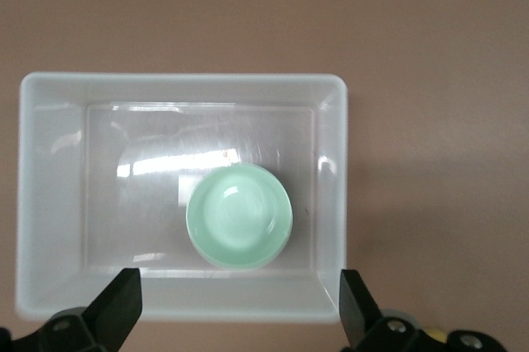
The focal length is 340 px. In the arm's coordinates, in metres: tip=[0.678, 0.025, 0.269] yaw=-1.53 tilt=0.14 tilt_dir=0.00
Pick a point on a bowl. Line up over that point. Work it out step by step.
Bowl: at (239, 216)
Going straight down, the gripper lands at: (253, 222)
Gap right in the image ≈ -0.018 m
Gap up in the image ≈ 0.009 m
Image right, in the arm's axes = (cos(yaw), sin(yaw)) = (cos(-1.53), sin(-1.53)) = (0.041, -0.999)
Image up, in the arm's axes = (-sin(yaw), cos(yaw)) = (0.999, 0.041)
Move = gap right × image right + gap up × image up = -0.018 × (0.041, -0.999) + 0.009 × (0.999, 0.041) = (0.008, 0.018) m
Target = tip + move = (0.678, 0.025) + (0.008, 0.018) = (0.686, 0.043) m
Distance to move = √(0.008² + 0.018²) = 0.01970 m
Lined up to begin with (within 0.02 m)? 0.01970 < 0.02, so yes
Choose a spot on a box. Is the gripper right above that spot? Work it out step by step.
Box: at (49, 201)
Going straight down, the gripper lands at: (253, 222)
Gap right in the image ≈ -0.221 m
Gap up in the image ≈ 0.035 m
Image right, in the arm's axes = (cos(yaw), sin(yaw)) = (cos(-1.53), sin(-1.53)) = (0.041, -0.999)
Image up, in the arm's axes = (-sin(yaw), cos(yaw)) = (0.999, 0.041)
Move = gap right × image right + gap up × image up = -0.221 × (0.041, -0.999) + 0.035 × (0.999, 0.041) = (0.026, 0.222) m
Target = tip + move = (0.678, 0.025) + (0.026, 0.222) = (0.704, 0.247) m
Distance to move = √(0.026² + 0.222²) = 0.224 m
Lined up (within 0.02 m)? 0.224 ≥ 0.02, so no
